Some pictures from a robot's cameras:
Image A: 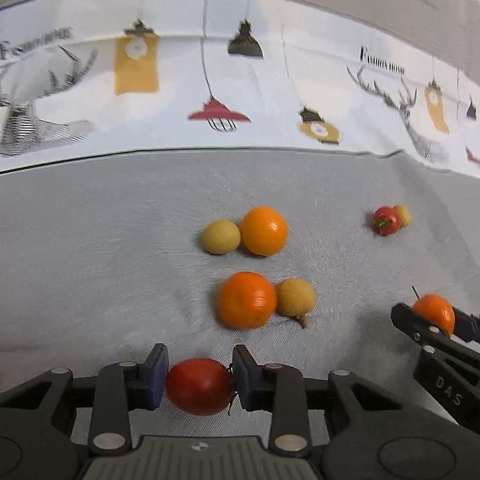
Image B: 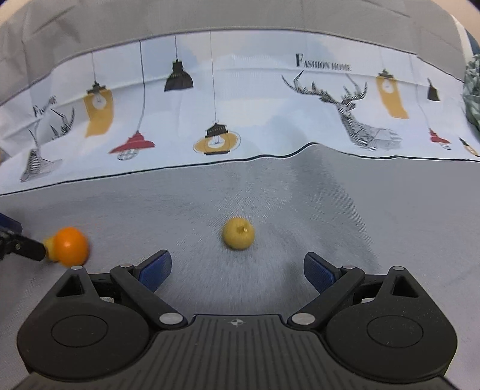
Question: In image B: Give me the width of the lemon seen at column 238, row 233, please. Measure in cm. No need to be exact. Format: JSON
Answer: {"value_cm": 3}

